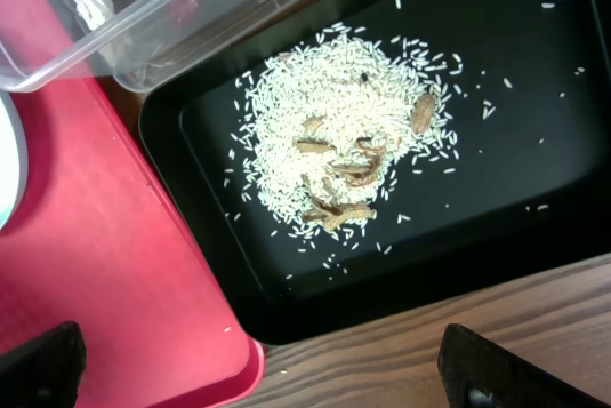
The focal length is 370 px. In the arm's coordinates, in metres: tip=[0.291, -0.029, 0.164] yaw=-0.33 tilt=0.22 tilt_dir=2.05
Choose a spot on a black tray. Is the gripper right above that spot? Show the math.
Black tray: pixel (476, 244)
Spot straight below the gripper: (301, 189)
Error right in the picture ≈ 0.118 m
Error up in the picture ≈ -0.033 m
Picture right, in the arm's axes = (cos(yaw), sin(yaw)) = (cos(-0.33), sin(-0.33)) = (0.946, -0.324)
Picture up, in the arm's axes = (-sin(yaw), cos(yaw)) = (0.324, 0.946)
Move = error right × picture right + error up × picture up = 0.118 × (0.946, -0.324) + (-0.033) × (0.324, 0.946) = (0.101, -0.069) m
Goal = tip + move = (0.291, -0.029) + (0.101, -0.069) = (0.392, -0.098) m
Distance to move = √(0.101² + (-0.069)²) = 0.122 m
Lined up (within 0.02 m)? 0.122 ≥ 0.02, so no
